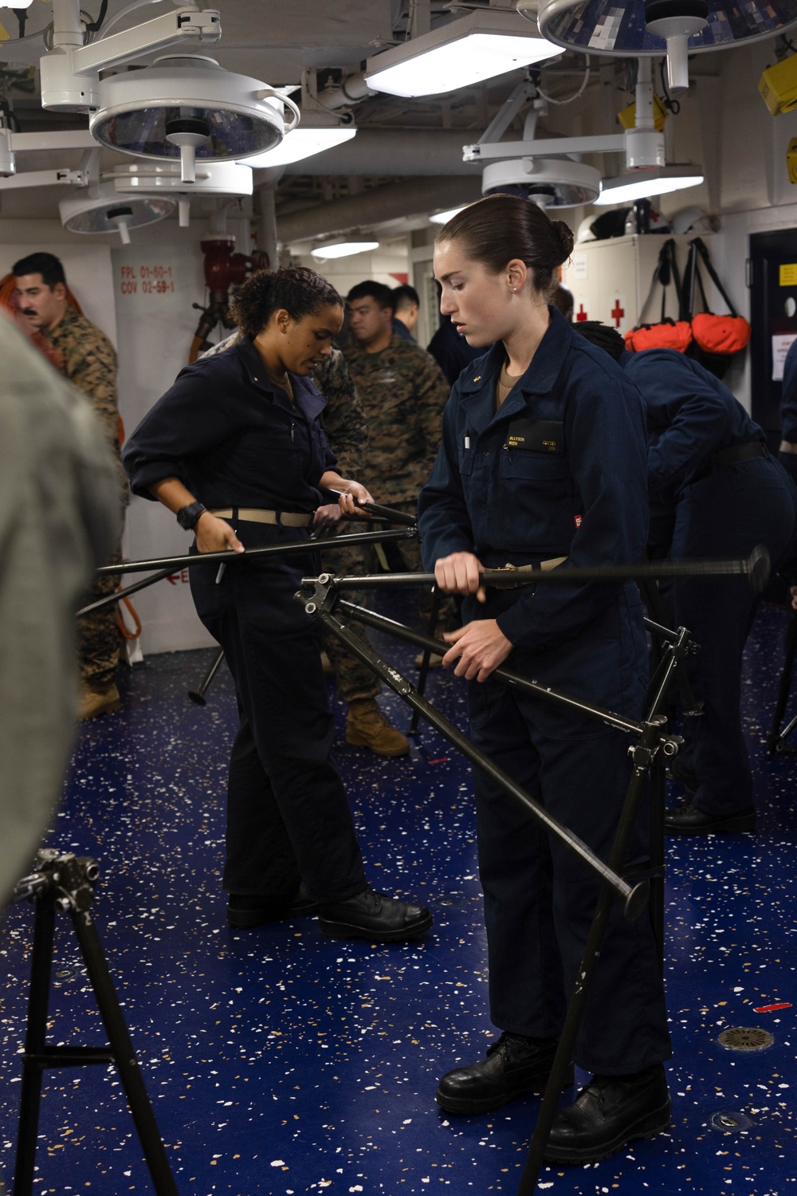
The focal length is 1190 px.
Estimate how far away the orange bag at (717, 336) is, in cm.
716.4
